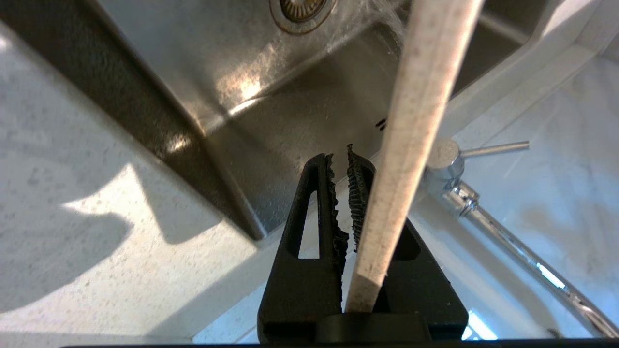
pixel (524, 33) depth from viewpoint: 466 mm
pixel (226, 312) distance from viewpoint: 445 mm
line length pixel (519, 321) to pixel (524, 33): 415 mm
